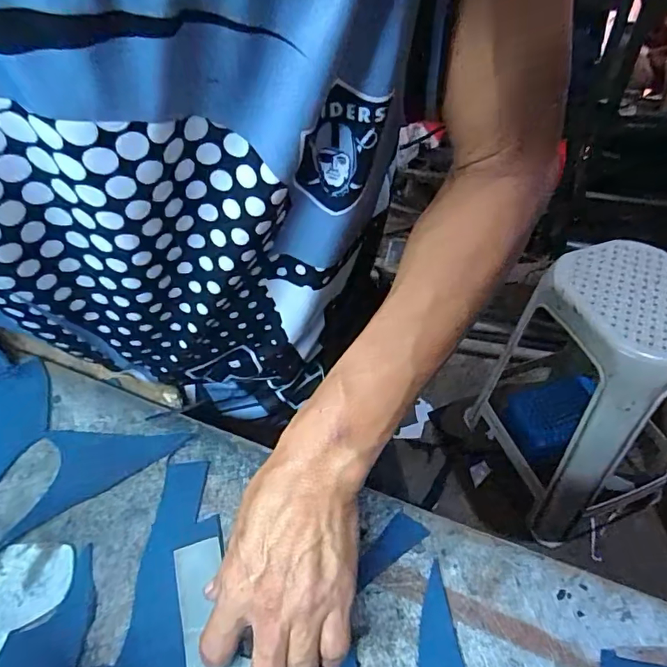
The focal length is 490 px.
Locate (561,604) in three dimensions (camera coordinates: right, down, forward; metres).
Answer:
(0.154, 0.182, 0.307)

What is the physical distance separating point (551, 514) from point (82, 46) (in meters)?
1.148

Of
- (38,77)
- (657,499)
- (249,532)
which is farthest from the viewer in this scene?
(657,499)

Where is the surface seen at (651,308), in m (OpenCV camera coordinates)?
(0.579, -0.043, 0.839)

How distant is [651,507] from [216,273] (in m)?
1.298

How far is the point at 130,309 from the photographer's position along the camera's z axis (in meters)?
0.308

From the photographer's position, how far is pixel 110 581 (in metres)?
0.354

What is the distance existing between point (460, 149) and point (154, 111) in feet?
0.582

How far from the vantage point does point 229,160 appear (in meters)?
0.252

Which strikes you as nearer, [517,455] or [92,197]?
[92,197]

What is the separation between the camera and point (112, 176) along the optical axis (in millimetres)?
223

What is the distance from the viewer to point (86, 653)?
32.5cm

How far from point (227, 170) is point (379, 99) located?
0.273ft

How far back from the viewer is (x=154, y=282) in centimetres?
29.7

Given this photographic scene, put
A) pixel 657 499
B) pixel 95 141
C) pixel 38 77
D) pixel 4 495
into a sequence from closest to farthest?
pixel 38 77
pixel 95 141
pixel 4 495
pixel 657 499

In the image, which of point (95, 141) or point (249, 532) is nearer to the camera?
point (95, 141)

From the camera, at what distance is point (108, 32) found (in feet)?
0.593

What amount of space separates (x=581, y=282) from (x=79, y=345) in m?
0.866

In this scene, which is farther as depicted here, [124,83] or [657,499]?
[657,499]

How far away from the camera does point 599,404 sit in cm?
85.0

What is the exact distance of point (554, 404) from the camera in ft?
4.467

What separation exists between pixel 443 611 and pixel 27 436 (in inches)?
14.22

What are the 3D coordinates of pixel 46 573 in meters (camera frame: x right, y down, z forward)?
(-0.202, 0.172, 0.360)
